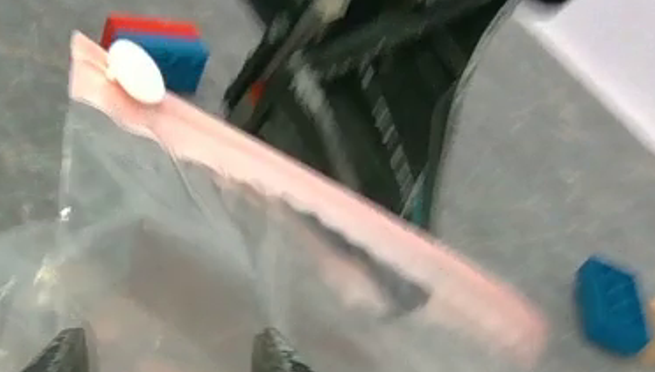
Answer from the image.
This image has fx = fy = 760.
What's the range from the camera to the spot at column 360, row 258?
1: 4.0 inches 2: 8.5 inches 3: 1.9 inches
2: 8.5 inches
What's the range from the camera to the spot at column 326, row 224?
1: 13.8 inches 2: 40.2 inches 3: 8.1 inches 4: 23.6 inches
3: 8.1 inches
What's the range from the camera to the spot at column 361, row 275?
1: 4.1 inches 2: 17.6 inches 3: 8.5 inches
3: 8.5 inches
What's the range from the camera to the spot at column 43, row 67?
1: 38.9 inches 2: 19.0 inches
2: 19.0 inches
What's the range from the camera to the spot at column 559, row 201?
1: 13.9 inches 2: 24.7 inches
2: 24.7 inches
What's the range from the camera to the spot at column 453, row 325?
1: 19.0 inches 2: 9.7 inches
2: 9.7 inches
